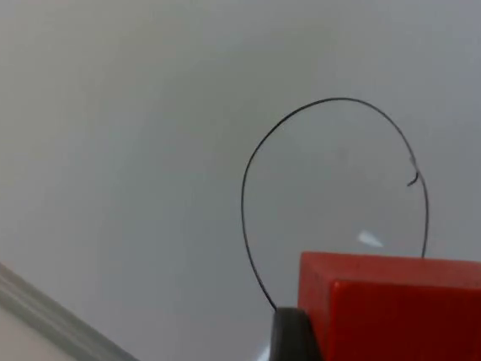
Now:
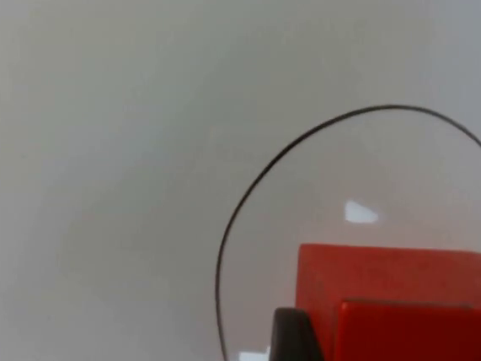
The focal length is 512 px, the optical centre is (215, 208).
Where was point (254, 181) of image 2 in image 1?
[267, 133]
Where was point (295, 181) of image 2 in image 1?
[290, 135]
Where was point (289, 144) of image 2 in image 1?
[288, 114]
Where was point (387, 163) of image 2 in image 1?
[342, 128]
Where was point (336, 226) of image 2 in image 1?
[311, 162]
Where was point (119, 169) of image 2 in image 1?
[192, 122]
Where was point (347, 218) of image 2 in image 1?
[318, 158]
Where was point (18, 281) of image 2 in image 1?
[130, 182]
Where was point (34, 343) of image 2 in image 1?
[136, 218]
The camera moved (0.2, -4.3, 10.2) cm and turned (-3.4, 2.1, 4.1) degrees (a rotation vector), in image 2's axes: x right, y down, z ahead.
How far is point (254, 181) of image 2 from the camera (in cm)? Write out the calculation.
Match in image 1: (267, 133)
Lens distortion: small
Corrected for the turn = (267, 133) rotated by (3.4, -2.1, -4.1) degrees = (242, 99)
Disparity in y = 99 - 181 = -82 px
Pixels from centre = 99 - 208 = -109 px
Depth = (focal length · move down - pixels from centre · move ahead) / disparity = (512 · (-4.3) - (-109) · 10.2) / (-82) = (-2201.6 - (-1111.8)) / (-82) = -1089.8 / (-82) = 13.3 cm
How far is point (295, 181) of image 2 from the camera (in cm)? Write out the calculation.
Match in image 1: (290, 135)
Lens distortion: small
Corrected for the turn = (290, 135) rotated by (3.4, -2.1, -4.1) degrees = (265, 100)
Disparity in y = 100 - 181 = -81 px
Pixels from centre = 100 - 208 = -108 px
Depth = (focal length · move down - pixels from centre · move ahead) / disparity = (512 · (-4.3) - (-108) · 10.2) / (-81) = (-2201.6 - (-1101.6)) / (-81) = -1100 / (-81) = 13.6 cm
